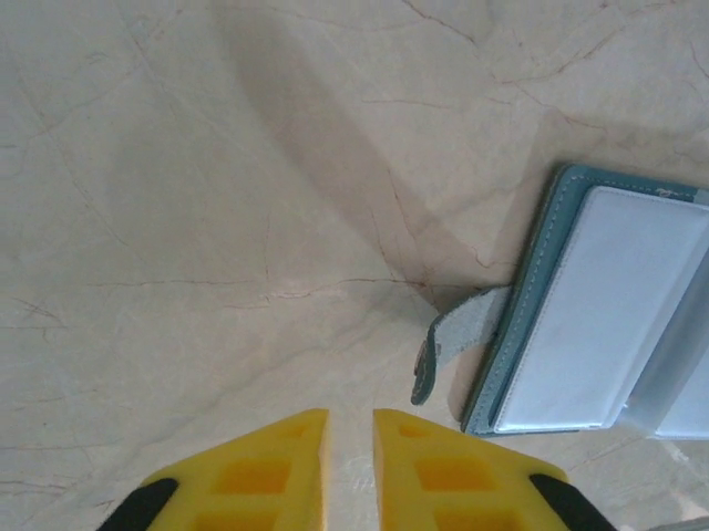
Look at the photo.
Measured from the camera, the farther of the spot at pixel (x=175, y=447) and the spot at pixel (x=49, y=173) is the spot at pixel (x=175, y=447).
Of the spot at pixel (x=265, y=386) and the spot at pixel (x=352, y=137), the lower depth value goes to the spot at pixel (x=352, y=137).
The spot at pixel (x=366, y=167) has a depth from the camera of 11.3 centimetres.
The distance between the lens and the spot at pixel (x=383, y=259) is 12.6 centimetres.
In the real scene, the spot at pixel (x=265, y=386) and the spot at pixel (x=389, y=124) are separated by 8.4 centimetres, point to point.
The spot at pixel (x=389, y=124) is at a depth of 11.1 centimetres.
